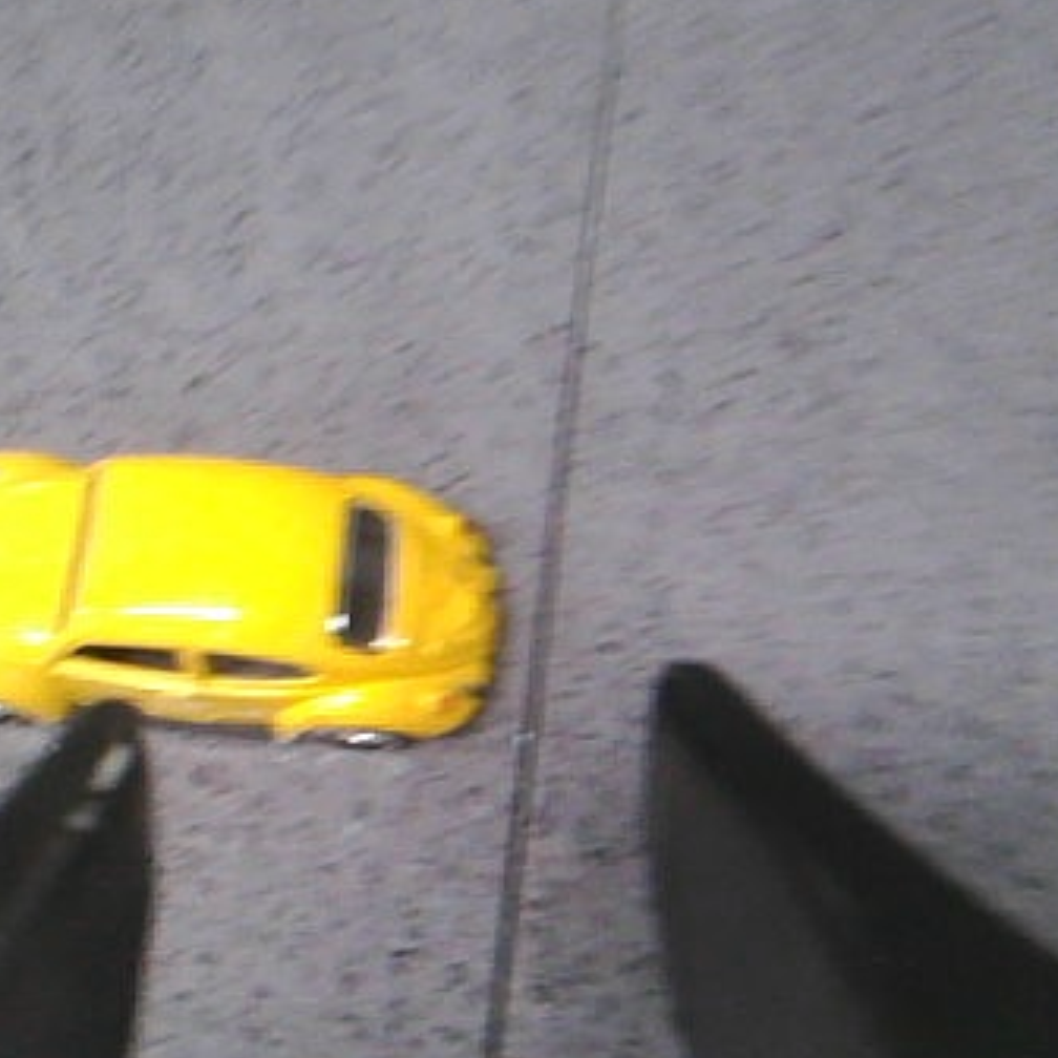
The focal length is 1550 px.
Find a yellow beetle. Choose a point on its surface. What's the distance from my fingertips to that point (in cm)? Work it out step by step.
Where the fingertips would meet: at (423, 801), depth ≈ 11.7 cm
Yellow beetle: at (300, 602), depth ≈ 25.7 cm
Ahead = object depth - fingertip depth = 25.7 - 11.7 = 14.0 cm
Right of the fingertips ≈ -1.7 cm
Down from the fingertips ≈ 0.6 cm
Total distance = √(ahead² + right² + down²) = √(14.0² + (-1.7)² + 0.6²) = 14.1 cm
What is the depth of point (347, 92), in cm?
35.0
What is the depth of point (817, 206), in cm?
32.7
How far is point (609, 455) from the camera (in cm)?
30.4
